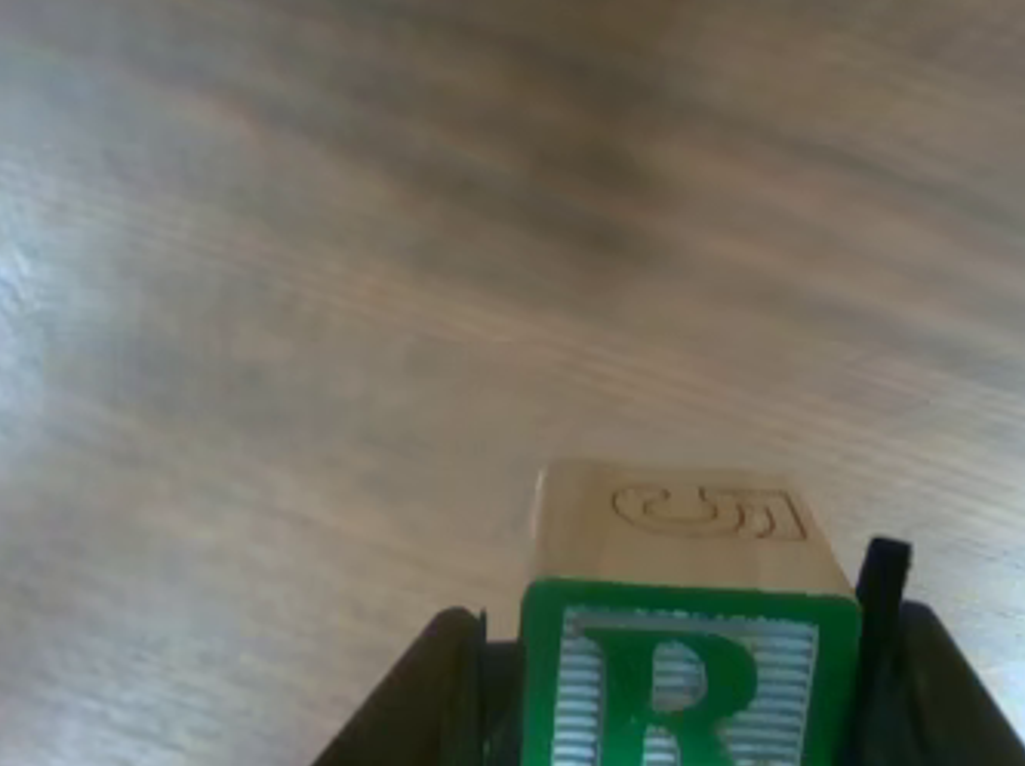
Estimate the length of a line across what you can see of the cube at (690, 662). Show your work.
Real size ≈ 2.6 cm
Opposite edges: (526, 658), (852, 667)
Apparent size = √((852 − 526)² + (667 − 658)²) = 326 px
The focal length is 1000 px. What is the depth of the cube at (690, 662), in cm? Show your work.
Distance from the camera = focal length × real size / apparent size = 1000 × 2.6 / 326 = 8.0 cm
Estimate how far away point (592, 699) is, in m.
0.08
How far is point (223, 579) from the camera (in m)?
0.19
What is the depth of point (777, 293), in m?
0.15
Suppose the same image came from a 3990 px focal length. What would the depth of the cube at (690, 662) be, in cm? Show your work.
Distance from the camera = focal length × real size / apparent size = 3990 × 2.6 / 326 = 31.8 cm
